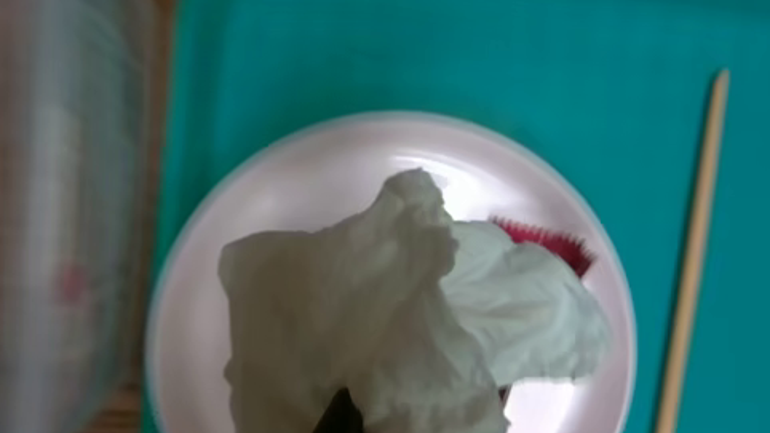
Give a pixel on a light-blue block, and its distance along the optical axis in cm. not in view
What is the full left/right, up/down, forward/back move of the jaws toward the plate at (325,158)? left: 1.6 cm, up: 1.3 cm, forward: 11.1 cm
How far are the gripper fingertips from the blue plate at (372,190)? not visible
